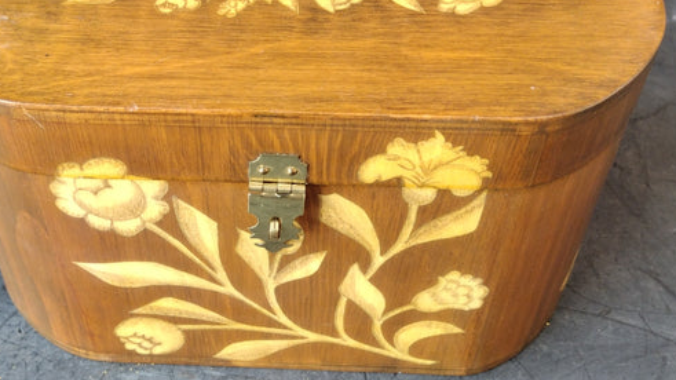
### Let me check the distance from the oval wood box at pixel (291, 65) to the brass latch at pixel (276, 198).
5.1 centimetres

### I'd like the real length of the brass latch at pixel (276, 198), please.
3.7 centimetres

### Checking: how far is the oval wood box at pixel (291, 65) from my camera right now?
53.6 centimetres

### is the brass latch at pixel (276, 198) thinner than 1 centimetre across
no

